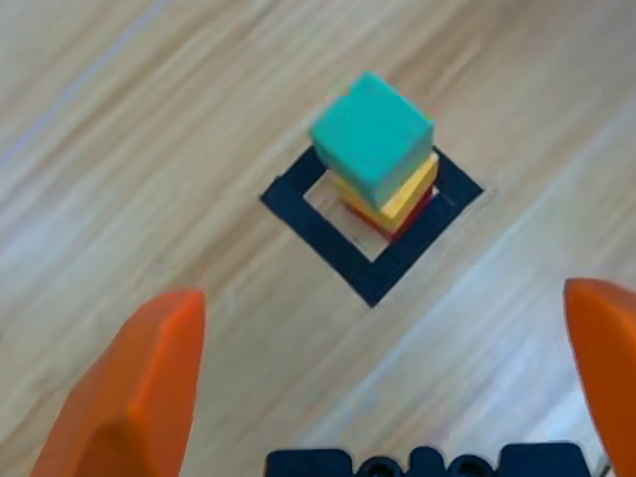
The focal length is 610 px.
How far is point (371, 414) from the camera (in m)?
0.369
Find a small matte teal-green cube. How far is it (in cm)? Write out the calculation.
Location: (372, 138)
Edges: (335, 103), (411, 173)
Apparent size = √((411 − 335)² + (173 − 103)²) = 103 px
Real size ≈ 4.8 cm
Depth = focal length × real size ÷ apparent size = 610 × 4.8 ÷ 103 = 28.4 cm
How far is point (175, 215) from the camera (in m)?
0.401
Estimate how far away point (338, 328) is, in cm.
37.9
